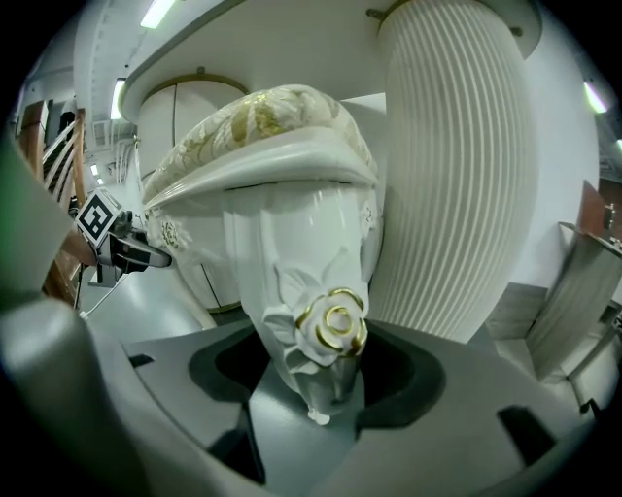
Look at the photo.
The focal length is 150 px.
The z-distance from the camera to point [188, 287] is 0.272 m.
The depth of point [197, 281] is 0.395 m.
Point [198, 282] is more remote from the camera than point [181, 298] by 0.129 m.
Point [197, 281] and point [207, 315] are 0.145 m apart.
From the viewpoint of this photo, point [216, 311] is 0.447 m away.
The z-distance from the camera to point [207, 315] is 0.312 m.
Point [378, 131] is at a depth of 0.450 m.
